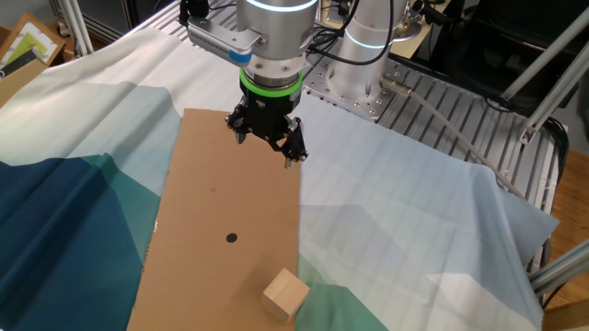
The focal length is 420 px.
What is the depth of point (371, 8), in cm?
94.7
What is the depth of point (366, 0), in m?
0.946
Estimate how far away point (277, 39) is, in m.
0.498
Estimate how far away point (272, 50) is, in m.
0.510
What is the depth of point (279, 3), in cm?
45.8
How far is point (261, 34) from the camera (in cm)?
49.5
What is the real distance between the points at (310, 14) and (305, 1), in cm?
3.4
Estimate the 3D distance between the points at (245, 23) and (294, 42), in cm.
6.4
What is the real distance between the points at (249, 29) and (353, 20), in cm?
57.0
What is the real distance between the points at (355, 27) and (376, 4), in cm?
8.3
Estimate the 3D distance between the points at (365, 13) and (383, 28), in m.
0.054
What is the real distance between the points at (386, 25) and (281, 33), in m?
0.561
